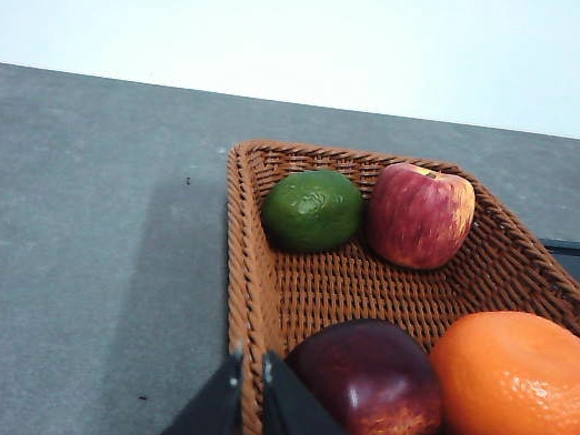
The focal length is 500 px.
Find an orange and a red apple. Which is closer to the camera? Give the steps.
Orange: pixel (518, 377), depth ≈ 20.8 cm
Red apple: pixel (419, 219), depth ≈ 33.2 cm
Depths: 20.8 < 33.2
Closer to the camera: orange
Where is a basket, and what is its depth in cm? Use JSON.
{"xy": [283, 294], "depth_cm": 32.4}
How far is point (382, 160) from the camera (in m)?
0.404
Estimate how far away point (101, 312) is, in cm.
30.4
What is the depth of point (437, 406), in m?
0.201
